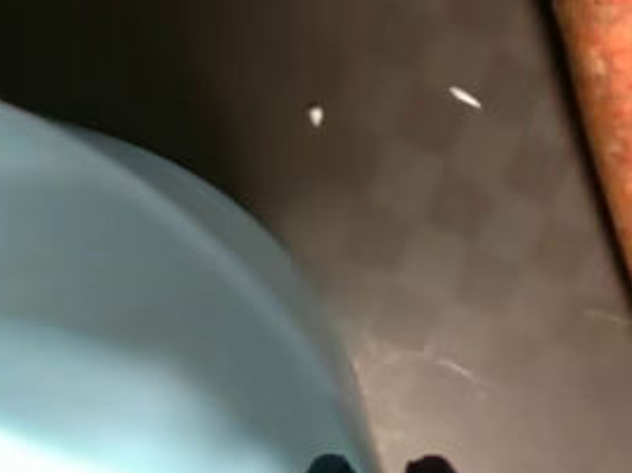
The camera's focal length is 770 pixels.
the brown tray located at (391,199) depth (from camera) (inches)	5.8
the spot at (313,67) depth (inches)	5.6
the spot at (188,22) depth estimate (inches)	5.4
